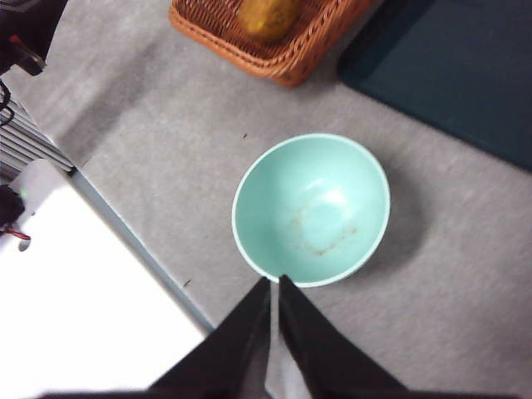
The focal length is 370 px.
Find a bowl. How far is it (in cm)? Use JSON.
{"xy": [311, 212], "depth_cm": 33.4}
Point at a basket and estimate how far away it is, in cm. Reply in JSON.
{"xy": [287, 61], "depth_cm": 32.7}
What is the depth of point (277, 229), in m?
0.33
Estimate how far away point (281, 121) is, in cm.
38.3
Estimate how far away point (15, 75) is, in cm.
59.6
